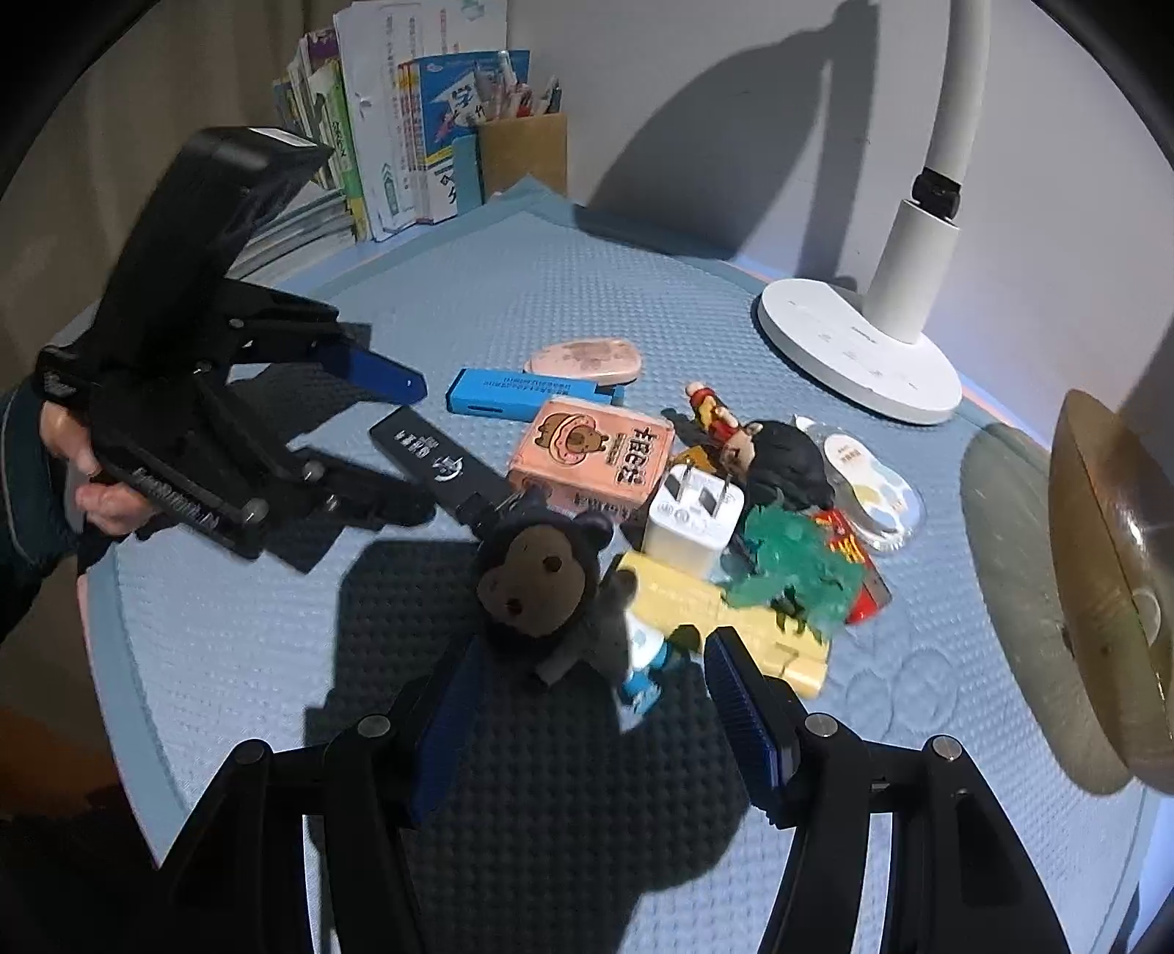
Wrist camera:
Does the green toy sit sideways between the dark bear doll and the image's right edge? yes
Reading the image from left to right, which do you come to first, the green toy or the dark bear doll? the dark bear doll
